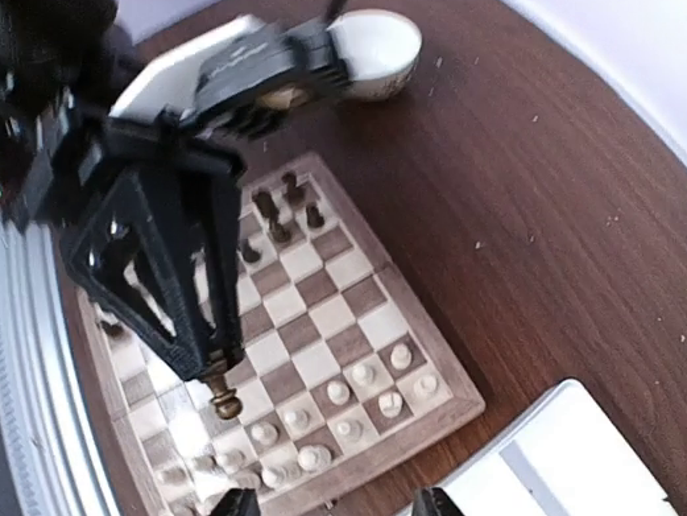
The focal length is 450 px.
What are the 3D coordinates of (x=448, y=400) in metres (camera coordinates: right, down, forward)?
(0.081, 0.108, 0.324)

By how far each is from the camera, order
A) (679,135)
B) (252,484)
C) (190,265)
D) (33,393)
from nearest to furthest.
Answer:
(190,265)
(252,484)
(33,393)
(679,135)

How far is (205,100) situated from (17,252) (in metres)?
0.499

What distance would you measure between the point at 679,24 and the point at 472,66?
26.1 centimetres

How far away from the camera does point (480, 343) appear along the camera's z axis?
364mm

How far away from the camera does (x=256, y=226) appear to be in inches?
16.19

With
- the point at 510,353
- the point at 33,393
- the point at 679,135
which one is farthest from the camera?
the point at 679,135

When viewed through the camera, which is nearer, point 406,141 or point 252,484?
point 252,484

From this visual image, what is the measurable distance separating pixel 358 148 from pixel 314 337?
0.213 metres

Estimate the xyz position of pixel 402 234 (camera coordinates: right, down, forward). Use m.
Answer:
(0.055, -0.022, 0.417)

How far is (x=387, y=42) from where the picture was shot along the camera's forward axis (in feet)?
1.585

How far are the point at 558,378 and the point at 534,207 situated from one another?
0.542 feet

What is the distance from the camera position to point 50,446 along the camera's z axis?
0.363 m

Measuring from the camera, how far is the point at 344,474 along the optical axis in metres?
0.310

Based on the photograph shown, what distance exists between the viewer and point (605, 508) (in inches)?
11.14

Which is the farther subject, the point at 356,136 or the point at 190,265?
the point at 356,136

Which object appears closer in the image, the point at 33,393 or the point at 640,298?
the point at 640,298

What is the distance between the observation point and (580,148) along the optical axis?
17.11 inches

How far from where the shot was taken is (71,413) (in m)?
0.378

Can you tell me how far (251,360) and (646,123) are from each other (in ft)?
1.690

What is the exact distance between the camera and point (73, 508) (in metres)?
0.334

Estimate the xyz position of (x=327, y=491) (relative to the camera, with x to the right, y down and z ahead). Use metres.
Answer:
(-0.011, 0.176, 0.306)

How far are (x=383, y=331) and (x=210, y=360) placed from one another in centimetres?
21.2
